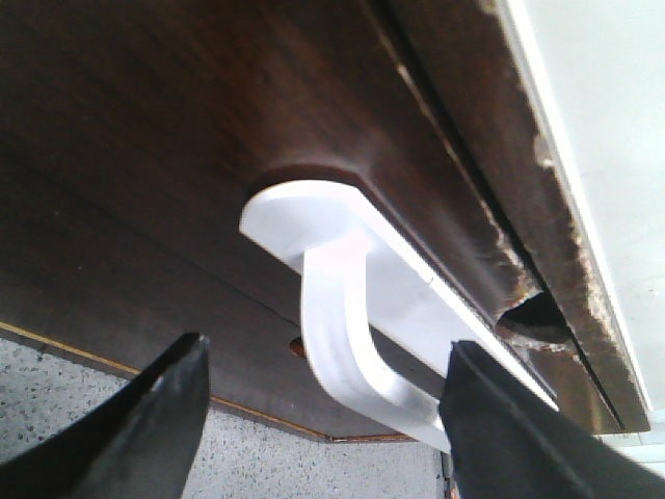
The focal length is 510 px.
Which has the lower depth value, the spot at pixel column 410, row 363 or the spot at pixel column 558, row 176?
the spot at pixel column 558, row 176

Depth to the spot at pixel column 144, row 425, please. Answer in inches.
3.0 inches

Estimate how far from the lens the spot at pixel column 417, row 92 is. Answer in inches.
3.3 inches

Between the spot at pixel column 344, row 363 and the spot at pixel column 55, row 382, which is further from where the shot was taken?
the spot at pixel column 55, row 382

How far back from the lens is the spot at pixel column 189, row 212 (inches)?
4.7 inches

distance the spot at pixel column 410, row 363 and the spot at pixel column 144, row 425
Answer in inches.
5.3 inches

